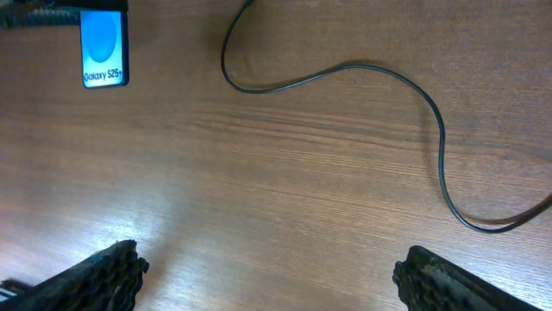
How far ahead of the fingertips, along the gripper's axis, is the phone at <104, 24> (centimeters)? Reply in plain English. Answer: In the pointing direction, the distance still to close between the jaws and the phone at <104, 24> is 25.9 centimeters.
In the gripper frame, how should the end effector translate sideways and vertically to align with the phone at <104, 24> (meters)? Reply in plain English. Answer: To line the gripper up with the phone at <104, 24> in its own frame, it should move 0.185 meters to the left and 0.075 meters up.
